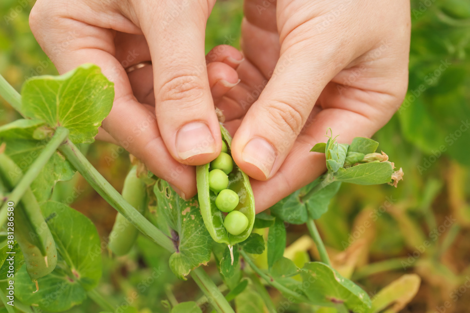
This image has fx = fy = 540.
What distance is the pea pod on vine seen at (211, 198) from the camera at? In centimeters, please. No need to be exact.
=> 24 cm
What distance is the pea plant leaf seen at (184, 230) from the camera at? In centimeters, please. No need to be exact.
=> 22 cm
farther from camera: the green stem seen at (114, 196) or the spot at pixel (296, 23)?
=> the spot at pixel (296, 23)
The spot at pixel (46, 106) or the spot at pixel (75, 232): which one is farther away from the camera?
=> the spot at pixel (75, 232)
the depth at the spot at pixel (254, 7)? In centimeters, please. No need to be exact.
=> 35 cm
